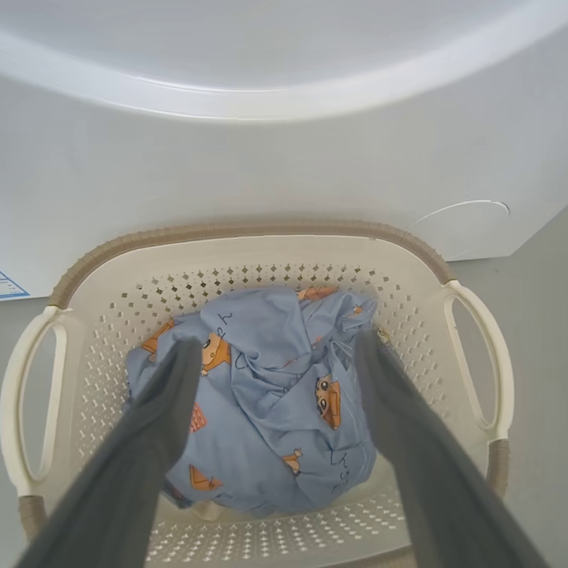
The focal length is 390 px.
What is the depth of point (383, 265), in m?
0.313
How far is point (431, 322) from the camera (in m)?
0.297
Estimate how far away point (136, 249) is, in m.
0.279
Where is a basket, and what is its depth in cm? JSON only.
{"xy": [150, 277], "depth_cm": 30.2}
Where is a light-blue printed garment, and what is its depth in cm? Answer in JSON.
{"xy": [279, 452], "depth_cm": 28.0}
